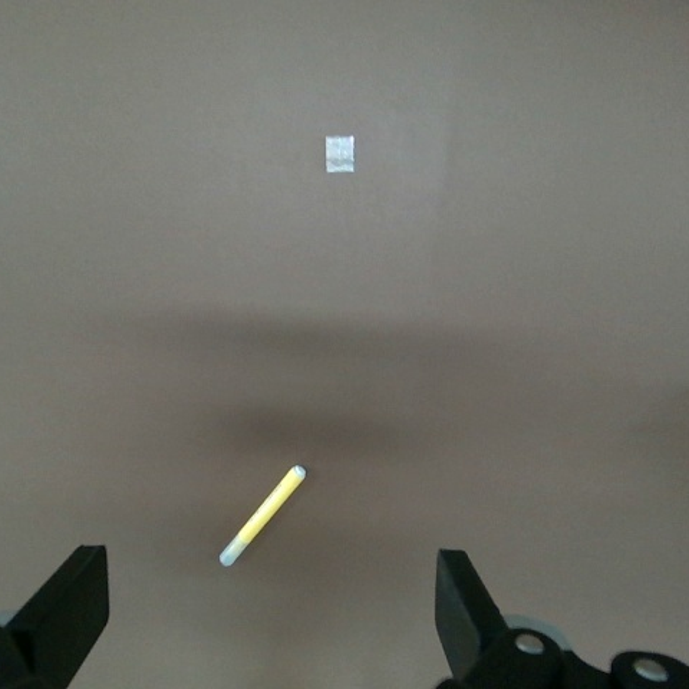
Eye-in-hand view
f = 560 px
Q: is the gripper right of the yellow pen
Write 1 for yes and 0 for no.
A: 1
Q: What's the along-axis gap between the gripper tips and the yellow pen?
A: Roughly 37.6cm.
